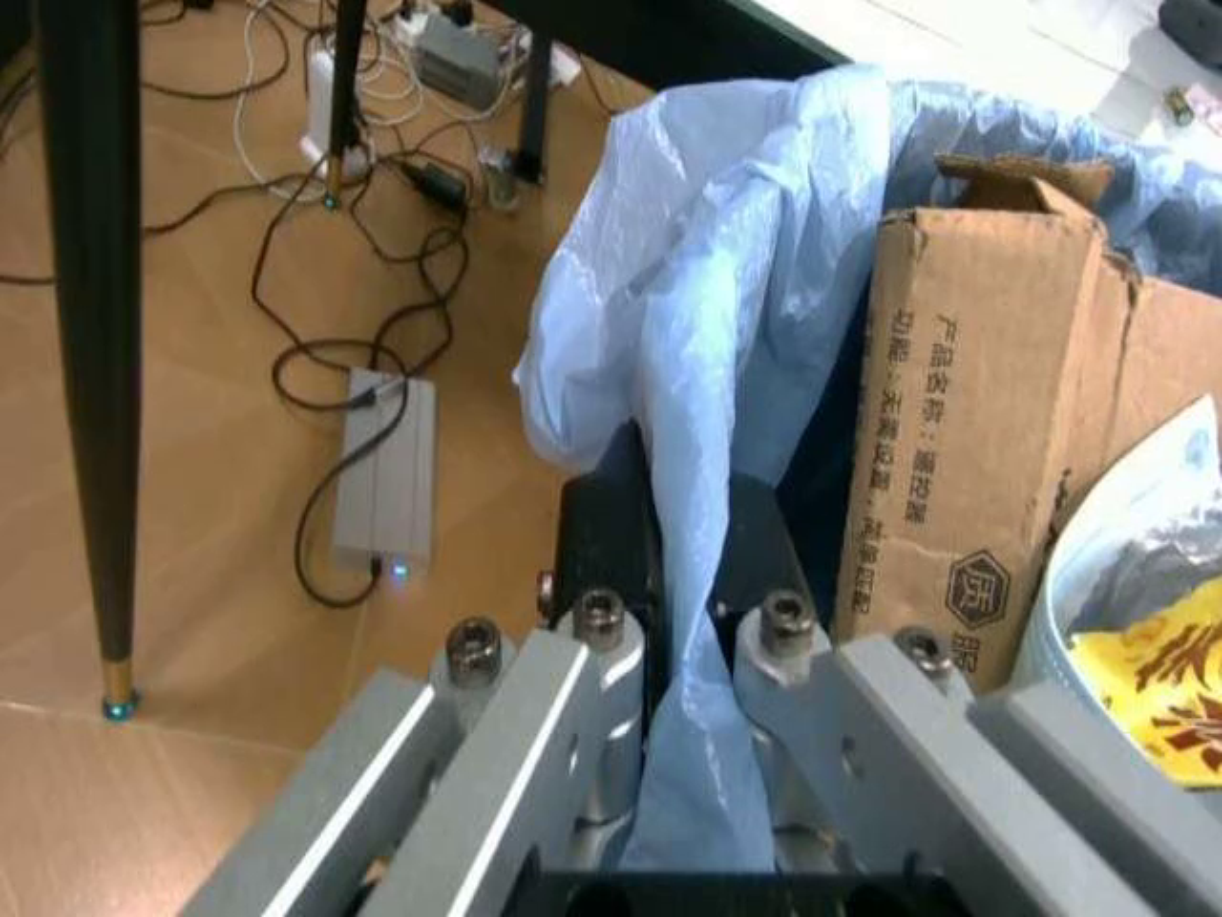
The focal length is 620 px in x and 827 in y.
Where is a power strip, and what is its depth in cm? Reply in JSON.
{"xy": [382, 476], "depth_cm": 91.1}
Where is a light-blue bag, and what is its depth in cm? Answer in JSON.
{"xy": [707, 287], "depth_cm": 10.5}
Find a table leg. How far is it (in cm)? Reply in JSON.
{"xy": [86, 344], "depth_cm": 42.4}
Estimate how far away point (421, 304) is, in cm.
112.2
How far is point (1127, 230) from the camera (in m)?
0.155
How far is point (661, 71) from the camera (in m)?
0.268
